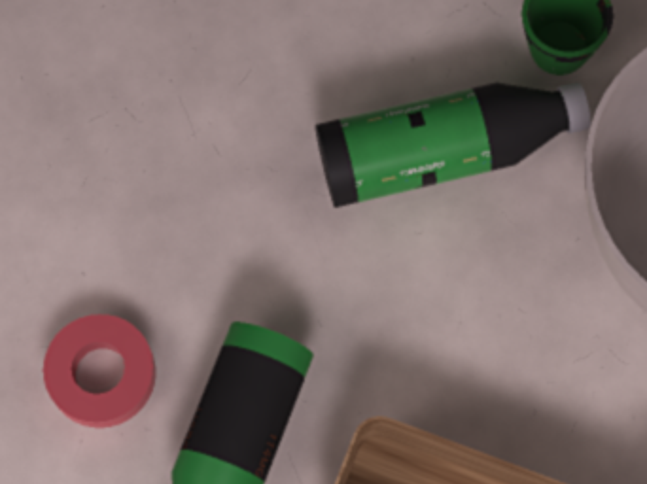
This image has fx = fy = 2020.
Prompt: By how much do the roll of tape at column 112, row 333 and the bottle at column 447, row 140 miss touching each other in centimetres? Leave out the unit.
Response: 14.0

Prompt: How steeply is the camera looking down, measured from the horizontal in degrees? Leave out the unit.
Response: 74

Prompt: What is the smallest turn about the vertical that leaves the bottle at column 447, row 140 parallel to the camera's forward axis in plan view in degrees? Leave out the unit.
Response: 81

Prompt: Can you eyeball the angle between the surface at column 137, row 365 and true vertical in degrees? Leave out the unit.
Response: 90

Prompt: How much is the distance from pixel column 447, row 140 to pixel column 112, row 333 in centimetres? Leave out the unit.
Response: 23.4

